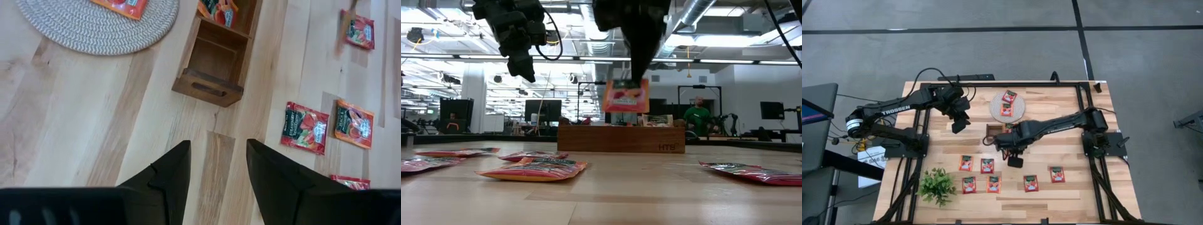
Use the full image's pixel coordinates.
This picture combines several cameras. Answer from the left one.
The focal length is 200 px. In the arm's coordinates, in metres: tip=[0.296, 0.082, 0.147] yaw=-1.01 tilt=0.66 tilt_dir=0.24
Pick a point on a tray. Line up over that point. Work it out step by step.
Tray: at (216, 62)
Where the gripper would land: (181, 162)
Offset right in the picture ≈ 0.042 m
Offset up in the picture ≈ 0.135 m
Picture right, in the arm's axes = (cos(yaw), sin(yaw)) = (cos(-1.01), sin(-1.01)) = (0.532, -0.847)
Picture up, in the arm's axes = (-sin(yaw), cos(yaw)) = (0.847, 0.532)
Move = offset right · picture right + offset up · picture up = 0.042 · (0.532, -0.847) + 0.135 · (0.847, 0.532) = (0.137, 0.036) m
Target = tip + move = (0.296, 0.082) + (0.137, 0.036) = (0.433, 0.118) m
Distance to move = √(0.137² + 0.036²) = 0.142 m
Lined up before the move (within 0.02 m)? 0.142 ≥ 0.02, so no
